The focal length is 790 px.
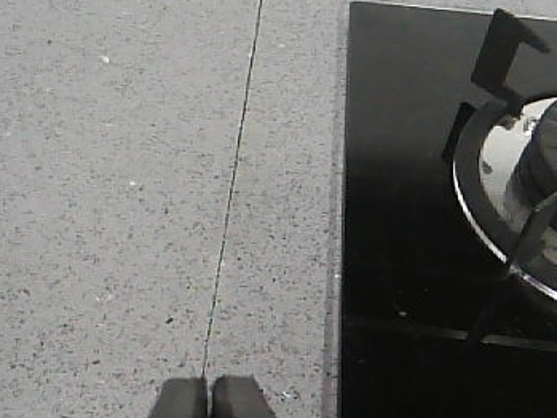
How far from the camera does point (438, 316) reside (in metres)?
0.38

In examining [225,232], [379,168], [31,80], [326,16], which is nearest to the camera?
[225,232]

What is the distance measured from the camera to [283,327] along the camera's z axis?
1.227 ft

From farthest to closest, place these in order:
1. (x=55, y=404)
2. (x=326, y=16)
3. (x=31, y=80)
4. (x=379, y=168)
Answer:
(x=326, y=16) > (x=31, y=80) > (x=379, y=168) > (x=55, y=404)

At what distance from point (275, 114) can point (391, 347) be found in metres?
0.17

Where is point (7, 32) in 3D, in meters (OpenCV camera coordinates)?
(-0.178, -0.116, 0.514)

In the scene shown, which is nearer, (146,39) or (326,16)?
(146,39)

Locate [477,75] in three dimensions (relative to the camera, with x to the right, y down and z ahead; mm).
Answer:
(118, -79, 487)

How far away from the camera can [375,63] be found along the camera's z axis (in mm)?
518

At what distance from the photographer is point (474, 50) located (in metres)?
0.54

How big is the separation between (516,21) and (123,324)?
10.58 inches

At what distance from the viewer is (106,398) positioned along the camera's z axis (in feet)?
1.11

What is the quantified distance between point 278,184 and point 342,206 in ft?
0.12

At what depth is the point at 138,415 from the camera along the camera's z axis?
335 mm

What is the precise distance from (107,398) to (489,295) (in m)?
0.19

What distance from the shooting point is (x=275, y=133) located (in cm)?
46.8

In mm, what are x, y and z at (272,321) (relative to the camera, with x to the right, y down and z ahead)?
(-3, 54, 375)

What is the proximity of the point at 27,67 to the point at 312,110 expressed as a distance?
0.18 m

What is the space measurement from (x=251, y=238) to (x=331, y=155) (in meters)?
0.08

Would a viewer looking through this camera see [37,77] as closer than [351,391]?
No

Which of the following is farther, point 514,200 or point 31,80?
point 31,80

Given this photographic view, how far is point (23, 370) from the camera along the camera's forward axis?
34.4cm

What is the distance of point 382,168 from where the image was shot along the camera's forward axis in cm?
44.9
